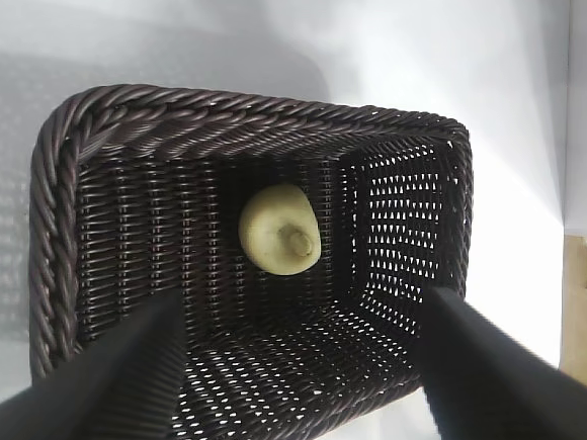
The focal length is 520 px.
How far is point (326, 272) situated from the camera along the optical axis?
40.9 cm

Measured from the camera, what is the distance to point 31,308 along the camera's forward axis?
0.675ft

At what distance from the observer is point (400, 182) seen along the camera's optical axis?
377 mm

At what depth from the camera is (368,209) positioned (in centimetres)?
40.2

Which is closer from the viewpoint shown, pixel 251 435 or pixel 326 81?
pixel 251 435

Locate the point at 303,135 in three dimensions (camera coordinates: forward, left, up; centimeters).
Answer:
(29.1, -0.5, 4.8)

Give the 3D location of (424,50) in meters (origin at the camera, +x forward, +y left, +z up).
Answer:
(0.492, -0.125, 0.162)

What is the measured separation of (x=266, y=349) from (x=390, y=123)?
6.57 inches

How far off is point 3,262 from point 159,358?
0.225 meters

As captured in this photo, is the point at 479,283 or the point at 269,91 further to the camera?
the point at 479,283

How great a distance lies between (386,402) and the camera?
32.7 centimetres

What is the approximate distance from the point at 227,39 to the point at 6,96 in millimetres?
143

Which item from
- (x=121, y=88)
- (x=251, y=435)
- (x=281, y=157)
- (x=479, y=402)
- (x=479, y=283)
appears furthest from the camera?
(x=479, y=283)

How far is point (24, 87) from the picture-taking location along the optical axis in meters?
0.284

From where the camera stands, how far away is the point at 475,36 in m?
0.541

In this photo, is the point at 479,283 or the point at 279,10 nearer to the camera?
the point at 279,10

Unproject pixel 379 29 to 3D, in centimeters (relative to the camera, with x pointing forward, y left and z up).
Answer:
(45.1, -7.5, 16.7)

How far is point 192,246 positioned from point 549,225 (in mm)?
525

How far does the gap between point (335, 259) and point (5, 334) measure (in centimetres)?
22.6

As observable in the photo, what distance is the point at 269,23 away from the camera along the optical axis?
37.8cm

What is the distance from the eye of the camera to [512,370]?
84 millimetres

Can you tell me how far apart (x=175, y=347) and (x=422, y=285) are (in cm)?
28.4

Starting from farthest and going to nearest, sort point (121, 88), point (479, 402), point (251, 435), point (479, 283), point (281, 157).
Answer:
point (479, 283) > point (281, 157) > point (251, 435) > point (121, 88) > point (479, 402)
